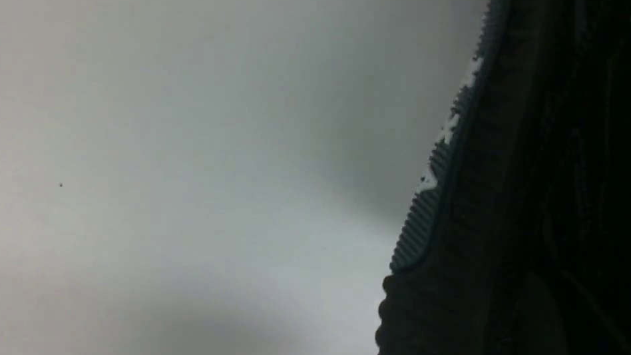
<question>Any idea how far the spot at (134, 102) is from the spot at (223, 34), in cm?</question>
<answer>Close to 3 cm.</answer>
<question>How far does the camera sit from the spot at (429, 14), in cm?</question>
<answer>Roughly 18 cm.</answer>
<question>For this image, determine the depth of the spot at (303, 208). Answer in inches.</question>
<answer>8 in or so.</answer>
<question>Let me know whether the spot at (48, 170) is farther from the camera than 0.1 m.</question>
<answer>Yep</answer>
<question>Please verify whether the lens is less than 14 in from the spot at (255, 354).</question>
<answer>Yep</answer>
